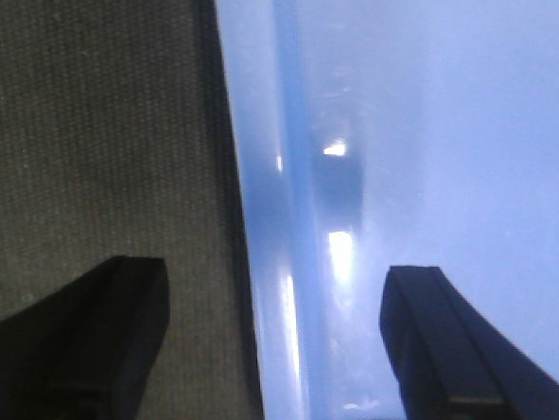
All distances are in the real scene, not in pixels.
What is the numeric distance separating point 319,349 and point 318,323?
0.011 m

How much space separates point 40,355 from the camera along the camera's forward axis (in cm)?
7.5

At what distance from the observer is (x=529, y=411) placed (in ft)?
0.225

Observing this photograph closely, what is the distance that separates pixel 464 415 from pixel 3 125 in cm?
16.0

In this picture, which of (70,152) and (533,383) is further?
(70,152)

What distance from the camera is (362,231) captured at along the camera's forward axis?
0.576 ft

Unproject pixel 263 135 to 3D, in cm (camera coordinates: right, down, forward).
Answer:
(-0.5, -2.5, 15.4)

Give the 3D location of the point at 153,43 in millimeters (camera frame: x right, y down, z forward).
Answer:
(-42, -56, 155)

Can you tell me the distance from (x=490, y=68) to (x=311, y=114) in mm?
64

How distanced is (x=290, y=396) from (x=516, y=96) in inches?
5.33

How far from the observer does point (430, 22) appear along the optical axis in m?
0.159

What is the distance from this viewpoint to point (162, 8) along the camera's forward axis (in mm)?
152

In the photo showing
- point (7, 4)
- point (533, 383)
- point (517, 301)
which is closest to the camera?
point (533, 383)

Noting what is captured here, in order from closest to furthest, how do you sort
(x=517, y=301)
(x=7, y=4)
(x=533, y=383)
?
(x=533, y=383) → (x=7, y=4) → (x=517, y=301)

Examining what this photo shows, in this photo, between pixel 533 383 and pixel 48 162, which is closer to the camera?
pixel 533 383

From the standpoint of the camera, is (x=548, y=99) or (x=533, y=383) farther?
(x=548, y=99)

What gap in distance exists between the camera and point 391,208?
17.4 centimetres

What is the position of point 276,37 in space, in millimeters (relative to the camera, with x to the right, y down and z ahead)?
(-1, -55, 148)

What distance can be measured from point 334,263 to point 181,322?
2.50 inches

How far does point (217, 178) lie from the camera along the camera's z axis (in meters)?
0.169

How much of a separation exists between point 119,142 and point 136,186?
0.66 inches

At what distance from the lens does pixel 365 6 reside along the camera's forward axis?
155 millimetres

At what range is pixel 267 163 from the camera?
6.20 inches
